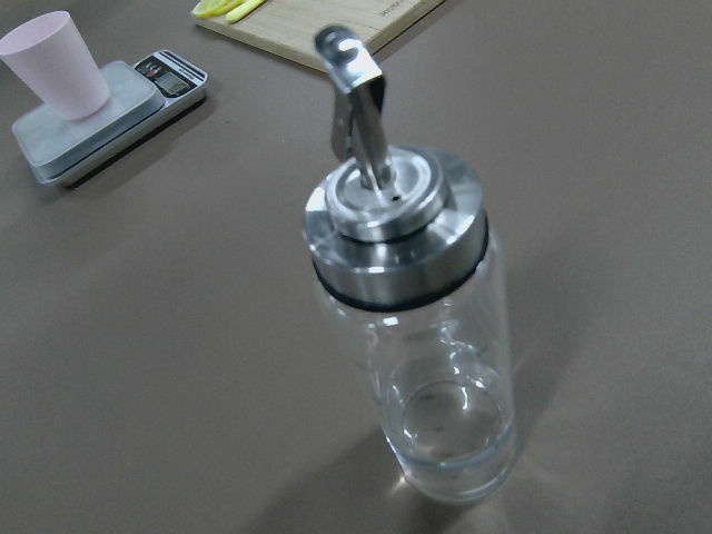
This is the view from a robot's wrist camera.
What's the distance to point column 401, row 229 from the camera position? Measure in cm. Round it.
Point column 401, row 229 lies at roughly 13 cm from the camera.

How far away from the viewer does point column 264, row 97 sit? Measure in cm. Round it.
Point column 264, row 97 is at a depth of 53 cm.

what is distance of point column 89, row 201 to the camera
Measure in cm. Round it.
The camera sees point column 89, row 201 at a depth of 50 cm.

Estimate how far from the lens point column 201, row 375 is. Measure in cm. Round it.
From the viewpoint of this photo, point column 201, row 375 is 33 cm away.

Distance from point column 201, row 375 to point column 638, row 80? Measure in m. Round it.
As the crow flies, point column 638, row 80 to point column 201, row 375 is 0.38 m.

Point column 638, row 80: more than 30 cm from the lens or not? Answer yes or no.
yes

